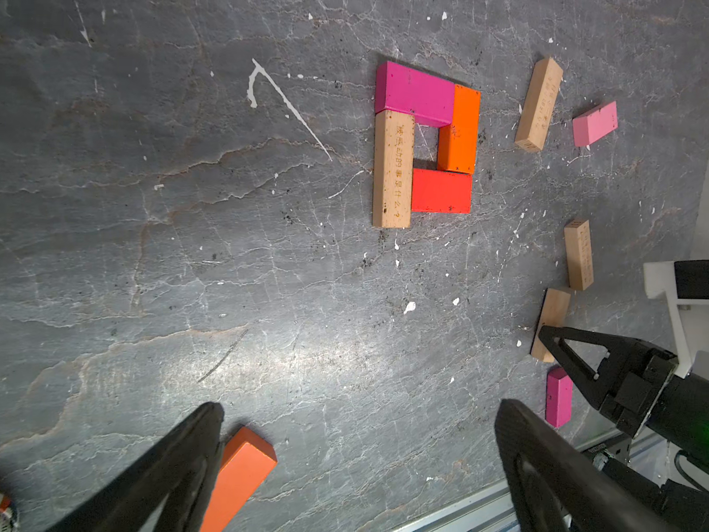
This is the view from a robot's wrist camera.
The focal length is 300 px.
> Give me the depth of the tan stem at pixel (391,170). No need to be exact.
~21 cm
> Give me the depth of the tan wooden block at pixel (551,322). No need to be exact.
~33 cm
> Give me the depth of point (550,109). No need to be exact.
~27 cm
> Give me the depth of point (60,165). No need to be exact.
~14 cm
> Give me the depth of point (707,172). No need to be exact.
~51 cm
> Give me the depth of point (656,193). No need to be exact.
~43 cm
